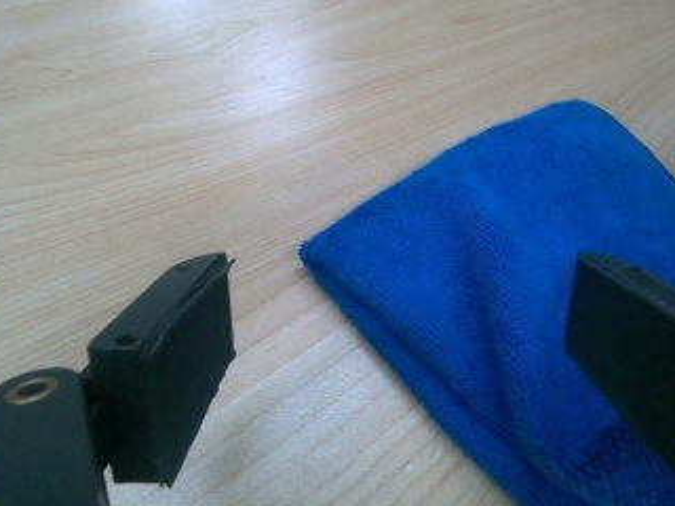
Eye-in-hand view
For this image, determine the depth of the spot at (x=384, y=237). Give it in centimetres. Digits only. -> 15.0
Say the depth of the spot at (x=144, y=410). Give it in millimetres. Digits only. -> 68
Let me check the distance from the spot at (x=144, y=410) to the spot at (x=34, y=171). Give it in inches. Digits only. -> 5.8
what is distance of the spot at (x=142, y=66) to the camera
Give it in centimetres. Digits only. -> 21.9
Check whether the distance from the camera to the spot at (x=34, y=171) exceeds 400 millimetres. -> Nope
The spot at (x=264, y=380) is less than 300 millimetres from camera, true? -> Yep
